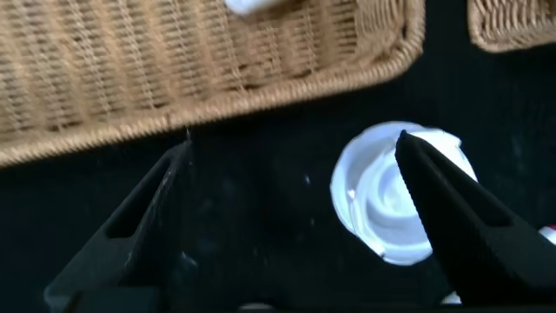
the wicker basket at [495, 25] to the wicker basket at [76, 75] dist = 290 mm
